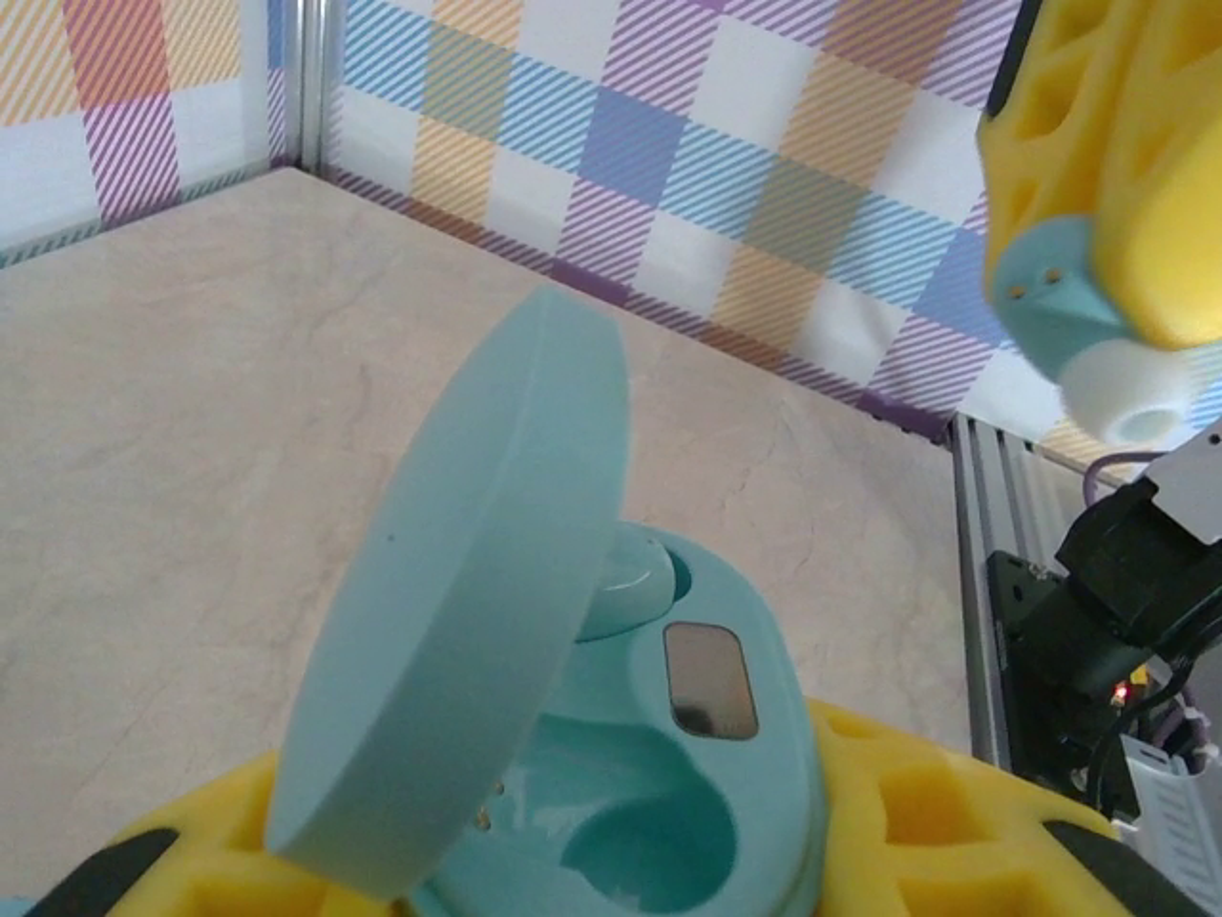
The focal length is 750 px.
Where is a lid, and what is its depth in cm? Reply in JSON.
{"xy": [461, 606], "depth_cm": 5.5}
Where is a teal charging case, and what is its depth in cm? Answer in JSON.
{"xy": [659, 772], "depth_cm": 7.5}
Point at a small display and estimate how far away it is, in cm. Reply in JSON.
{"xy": [707, 667], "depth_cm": 8.4}
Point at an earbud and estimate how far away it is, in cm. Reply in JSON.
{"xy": [634, 597], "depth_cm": 8.9}
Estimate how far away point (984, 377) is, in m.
0.72
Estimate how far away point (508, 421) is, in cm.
6.3
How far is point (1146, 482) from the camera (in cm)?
40.2
